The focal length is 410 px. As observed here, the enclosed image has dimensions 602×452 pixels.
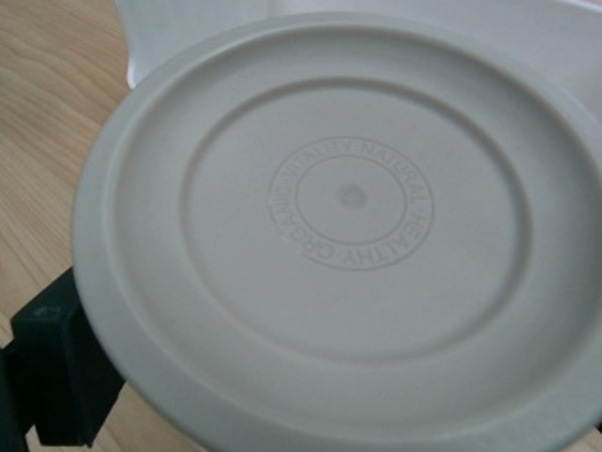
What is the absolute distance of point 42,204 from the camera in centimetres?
23.7

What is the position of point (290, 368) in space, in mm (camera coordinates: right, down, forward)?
(-2, 21, 62)

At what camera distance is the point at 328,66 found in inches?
3.66

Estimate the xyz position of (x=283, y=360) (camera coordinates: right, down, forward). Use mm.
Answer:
(-3, 21, 62)

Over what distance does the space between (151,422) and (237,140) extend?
14.0 cm

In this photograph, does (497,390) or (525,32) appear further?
(525,32)

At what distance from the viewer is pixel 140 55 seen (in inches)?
8.99

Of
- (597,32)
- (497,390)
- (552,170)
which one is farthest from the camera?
(597,32)

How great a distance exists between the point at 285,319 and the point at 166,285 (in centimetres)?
2.0

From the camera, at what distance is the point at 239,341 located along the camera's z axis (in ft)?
0.21

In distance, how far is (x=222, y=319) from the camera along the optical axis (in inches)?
2.59

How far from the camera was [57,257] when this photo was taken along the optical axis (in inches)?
8.50

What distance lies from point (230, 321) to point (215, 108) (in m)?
0.05

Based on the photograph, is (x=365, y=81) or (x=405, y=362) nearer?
(x=405, y=362)

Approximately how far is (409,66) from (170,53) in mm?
199

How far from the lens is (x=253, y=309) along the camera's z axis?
6.8 cm

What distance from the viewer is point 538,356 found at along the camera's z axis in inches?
2.47

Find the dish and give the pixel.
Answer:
(365,217)
